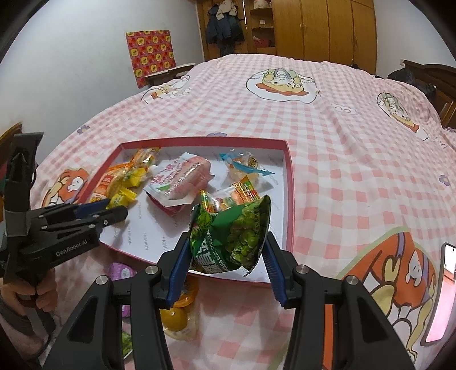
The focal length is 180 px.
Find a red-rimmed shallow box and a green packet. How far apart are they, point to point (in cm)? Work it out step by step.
Red-rimmed shallow box: pixel (149, 233), depth ≈ 18.3 cm
Green packet: pixel (227, 240), depth ≈ 10.0 cm
Difference across the image ≈ 9.1 cm
Depth difference = 18.3 − 10.0 = 8.3 cm
Total distance = √(difference across the image² + depth difference²) = √(9.1² + 8.3²) = 12.3 cm
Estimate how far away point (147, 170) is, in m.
0.231
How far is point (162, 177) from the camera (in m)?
0.196
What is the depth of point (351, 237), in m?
0.146
